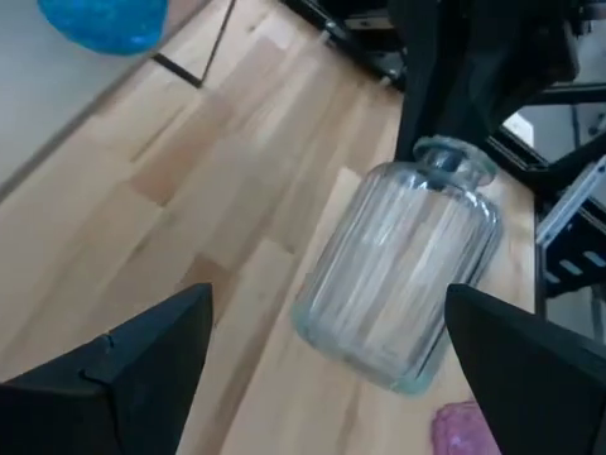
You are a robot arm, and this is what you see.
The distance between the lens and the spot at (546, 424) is 7.1cm.
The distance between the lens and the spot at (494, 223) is 15.5cm.
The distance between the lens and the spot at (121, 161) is 35.4cm.
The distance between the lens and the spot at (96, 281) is 30.2cm.
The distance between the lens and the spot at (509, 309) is 8.8cm.
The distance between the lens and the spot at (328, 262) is 16.3cm.
